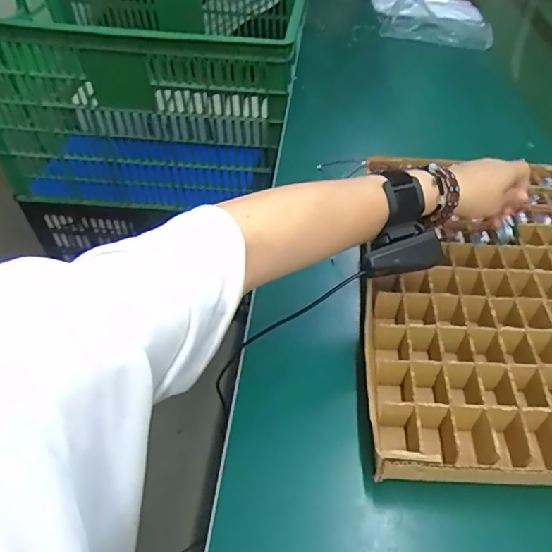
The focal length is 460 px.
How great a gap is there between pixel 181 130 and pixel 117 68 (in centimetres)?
17.5

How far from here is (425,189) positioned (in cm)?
37.9

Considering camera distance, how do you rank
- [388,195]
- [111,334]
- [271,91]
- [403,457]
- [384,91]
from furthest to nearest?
[384,91] > [271,91] > [388,195] > [403,457] > [111,334]

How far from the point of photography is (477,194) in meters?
0.393

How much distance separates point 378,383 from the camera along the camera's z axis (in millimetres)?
415

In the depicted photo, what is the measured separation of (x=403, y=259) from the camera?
0.392 m

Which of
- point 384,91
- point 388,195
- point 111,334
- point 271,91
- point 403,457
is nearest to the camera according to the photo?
point 111,334

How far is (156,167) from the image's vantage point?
3.425 feet

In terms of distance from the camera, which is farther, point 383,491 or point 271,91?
point 271,91

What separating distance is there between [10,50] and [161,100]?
0.992ft

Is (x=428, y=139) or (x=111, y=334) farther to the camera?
(x=428, y=139)

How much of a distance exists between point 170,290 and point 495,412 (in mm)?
267

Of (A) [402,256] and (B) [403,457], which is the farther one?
(A) [402,256]

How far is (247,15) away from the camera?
110.8cm

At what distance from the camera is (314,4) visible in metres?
1.243

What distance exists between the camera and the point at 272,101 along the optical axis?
2.857ft

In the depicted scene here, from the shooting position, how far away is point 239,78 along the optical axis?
2.813 ft

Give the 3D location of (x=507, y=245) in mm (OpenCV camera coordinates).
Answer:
(254, -33, 474)

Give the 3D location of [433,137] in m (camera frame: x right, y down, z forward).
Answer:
(0.383, -0.336, 1.062)

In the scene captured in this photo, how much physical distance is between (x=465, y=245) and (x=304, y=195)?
0.736 feet

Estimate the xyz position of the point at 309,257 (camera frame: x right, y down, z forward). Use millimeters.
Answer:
(28, -15, 375)

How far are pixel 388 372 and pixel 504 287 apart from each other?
16.5 cm

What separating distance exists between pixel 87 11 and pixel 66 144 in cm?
35.6
